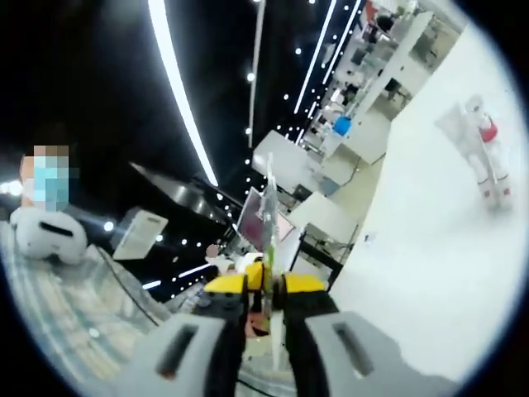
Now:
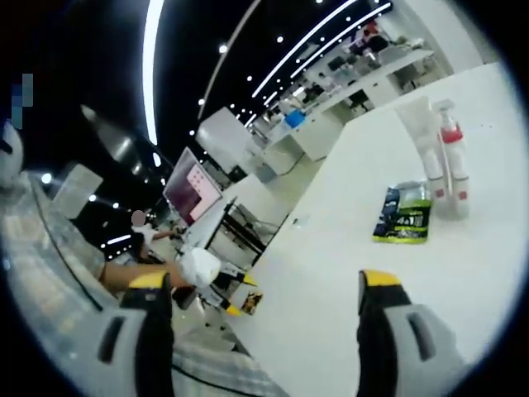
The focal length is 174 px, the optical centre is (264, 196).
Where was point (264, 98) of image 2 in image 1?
[306, 111]
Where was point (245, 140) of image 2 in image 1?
[300, 157]
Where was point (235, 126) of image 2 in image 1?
[288, 146]
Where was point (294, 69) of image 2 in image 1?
[323, 74]
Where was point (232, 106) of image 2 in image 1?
[279, 127]
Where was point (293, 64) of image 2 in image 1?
[321, 70]
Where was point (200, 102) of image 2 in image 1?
[247, 131]
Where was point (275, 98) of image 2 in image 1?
[316, 108]
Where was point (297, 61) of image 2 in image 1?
[322, 66]
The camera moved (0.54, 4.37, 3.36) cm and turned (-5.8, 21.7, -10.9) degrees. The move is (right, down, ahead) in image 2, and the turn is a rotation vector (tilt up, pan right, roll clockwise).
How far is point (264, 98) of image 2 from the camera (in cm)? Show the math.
In image 1: (306, 111)
Lens distortion: too large to triangulate
Depth ≈ 483.2 cm
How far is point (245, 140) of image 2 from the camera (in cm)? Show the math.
In image 1: (300, 157)
Lens distortion: small
Without the rotation = (300, 157) rotated by (5.8, -21.7, 10.9) degrees = (242, 140)
Disparity in x = 242 - 245 = -3 px, too small to triangulate
Depth ≈ 454.2 cm
